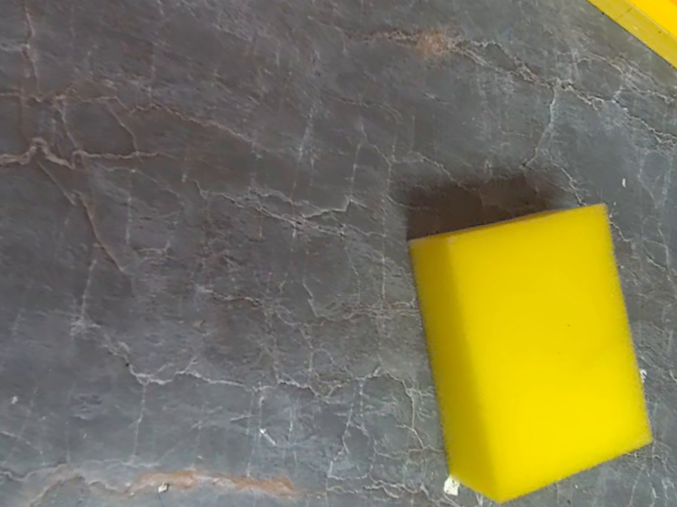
Right or left? Which way must the small yellow sponge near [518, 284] be moved for it to appear horizontally centred in the photo?
Options: left | right
left
Robot gripper fingers open to 5.2 cm: is the small yellow sponge narrow enough to fit between them?
Options: Yes | No
No
